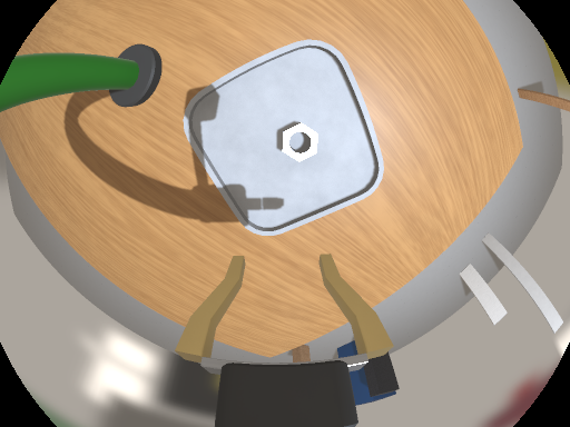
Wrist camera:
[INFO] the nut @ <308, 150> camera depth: 8.2 inches
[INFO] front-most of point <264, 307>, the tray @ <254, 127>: the tray @ <254, 127>
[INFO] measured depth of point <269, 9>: 5.4 inches
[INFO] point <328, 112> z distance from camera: 8.0 inches
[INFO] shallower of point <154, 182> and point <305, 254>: point <154, 182>
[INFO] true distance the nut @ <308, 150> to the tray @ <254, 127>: 2.8 inches
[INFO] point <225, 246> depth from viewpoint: 11.8 inches
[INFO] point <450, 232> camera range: 11.9 inches
